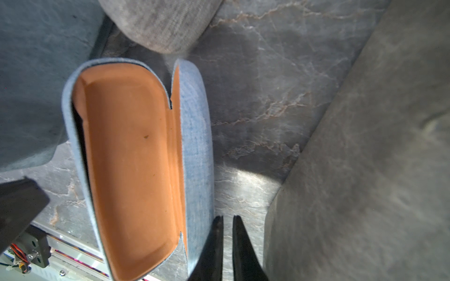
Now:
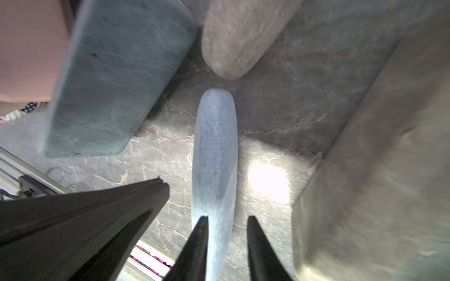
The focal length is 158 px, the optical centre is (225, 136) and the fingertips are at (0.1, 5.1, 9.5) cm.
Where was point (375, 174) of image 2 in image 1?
[374, 191]
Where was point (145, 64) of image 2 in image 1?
[27, 32]
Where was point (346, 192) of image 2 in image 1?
[328, 211]
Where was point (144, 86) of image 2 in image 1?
[42, 69]
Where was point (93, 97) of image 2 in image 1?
out of view
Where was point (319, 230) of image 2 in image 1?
[292, 261]
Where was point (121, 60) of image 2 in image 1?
out of view
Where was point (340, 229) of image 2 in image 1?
[319, 269]
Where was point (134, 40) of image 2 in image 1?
out of view
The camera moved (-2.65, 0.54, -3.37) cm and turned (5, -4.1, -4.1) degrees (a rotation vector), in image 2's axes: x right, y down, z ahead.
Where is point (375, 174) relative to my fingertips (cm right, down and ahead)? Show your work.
Same point in image 1: (374, 191)
Lens distortion: small
Corrected for the turn = (374, 191) rotated by (-5, 4.1, 4.1) degrees = (398, 224)
Disparity in y = 224 - 174 = 50 px
Pixels from centre = 224 - 136 = 88 px
Depth = (focal length × move down - pixels from centre × move ahead) / disparity = (158 × 0.54 - 88 × (-3.37)) / 50 = (85.32 - (-296.56)) / 50 = 381.88 / 50 = 7.6 cm
Right of the camera = (x - centre x) × depth / focal length = (375 - 225) × 7.6 / 158 = 7.2 cm
Down from the camera = (y - centre y) × depth / focal length = (174 - 136) × 7.6 / 158 = 1.8 cm
Offset = (right, down, depth) - fingertips = (7.2, 1.8, 7.6) - (0.1, 5.1, 9.5) = (7.1, -3.3, -1.9) cm
Between the fingers? no
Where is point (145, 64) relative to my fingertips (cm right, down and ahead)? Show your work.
Same point in image 1: (27, 32)
Lens distortion: small
Corrected for the turn = (27, 32) rotated by (-5, 4.1, 4.1) degrees = (69, 46)
Disparity in x = 69 - 145 = -76 px
Pixels from centre = 69 - 225 = -156 px
Depth = (focal length × move right - pixels from centre × move ahead) / disparity = (158 × (-2.65) - (-156) × (-3.37)) / (-76) = (-418.7 - 525.72) / (-76) = -944.42 / (-76) = 12.4 cm
Right of the camera ≈ -6.3 cm
Down from the camera ≈ -5.3 cm
Offset = (right, down, depth) - fingertips = (-6.3, -5.3, 12.4) - (0.1, 5.1, 9.5) = (-6.4, -10.4, 2.9) cm
Between the fingers? no
